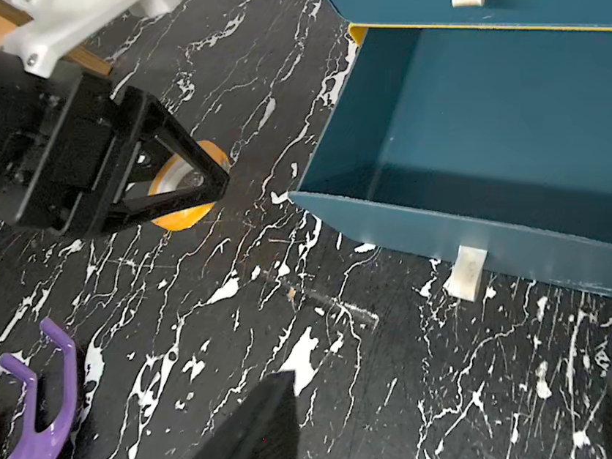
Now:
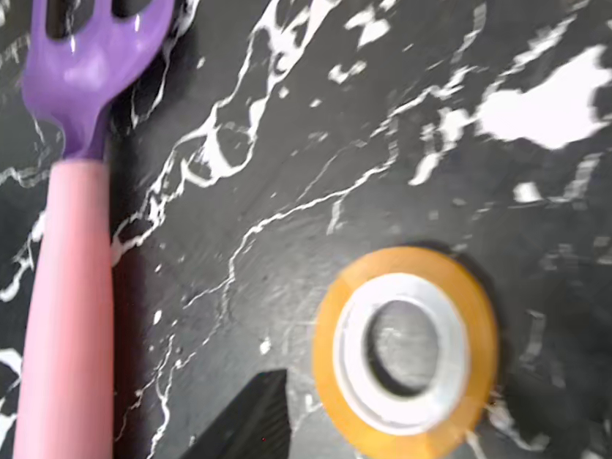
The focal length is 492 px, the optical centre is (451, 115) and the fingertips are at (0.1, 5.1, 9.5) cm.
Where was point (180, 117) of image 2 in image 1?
out of view
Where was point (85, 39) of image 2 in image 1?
[16, 455]
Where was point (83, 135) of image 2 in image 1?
out of view
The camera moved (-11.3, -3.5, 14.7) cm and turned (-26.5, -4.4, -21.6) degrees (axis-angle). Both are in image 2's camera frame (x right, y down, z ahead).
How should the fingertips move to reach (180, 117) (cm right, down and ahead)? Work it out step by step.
Same point in image 1: out of view, so can't triangulate
Estimated depth ~ 18.5 cm
Right of the camera = (x - centre x) * depth / focal length = (180 - 451) * 18.5 / 492 = -10.2 cm
Down from the camera = (y - centre y) * depth / focal length = (117 - 115) * 18.5 / 492 = 0.1 cm
From the fingertips = (right, down, depth) - fingertips = (-10.2, 0.1, 18.5) - (0.1, 5.1, 9.5) = (-10.3, -5.0, 9.0) cm
Between the fingers? no
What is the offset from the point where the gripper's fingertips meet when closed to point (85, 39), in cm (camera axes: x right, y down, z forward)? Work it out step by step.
Same point in image 1: (16, 455)
Lens distortion: small
Without the rotation = (16, 455) rotated by (26.5, 4.4, 21.6) degrees = (81, 42)
Disparity in x = 81 - 85 = -4 px, too small to triangulate
Estimated depth ~ 19.4 cm
Right of the camera ~ -14.4 cm
Down from the camera ~ -2.8 cm
From the fingertips = (right, down, depth) - fingertips = (-14.4, -2.8, 19.4) - (0.1, 5.1, 9.5) = (-14.5, -7.9, 9.9) cm
Between the fingers? no
